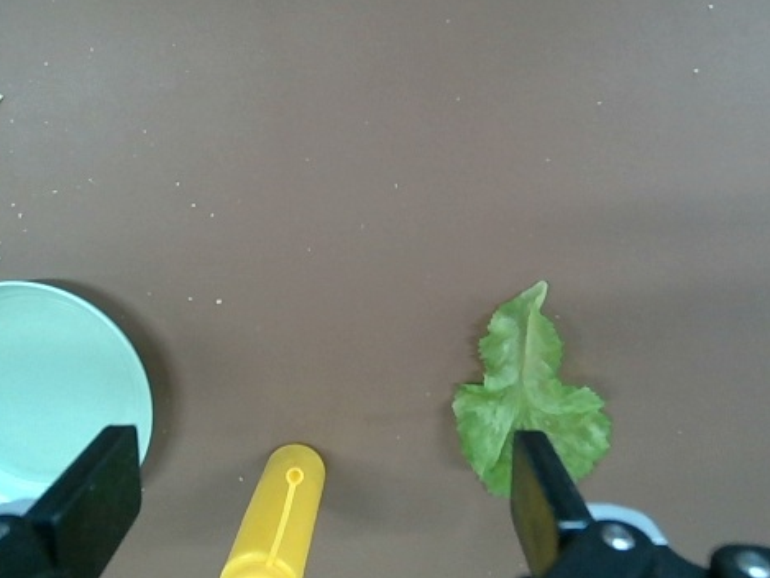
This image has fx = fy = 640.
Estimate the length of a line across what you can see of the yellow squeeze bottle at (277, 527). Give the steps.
Real size ≈ 4.6 cm
Endpoints: (243, 519), (312, 535)
Size in the image = √((312 - 243)² + (535 - 519)²) = 71 px
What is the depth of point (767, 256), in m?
0.473
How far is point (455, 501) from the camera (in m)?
0.507
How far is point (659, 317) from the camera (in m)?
0.482
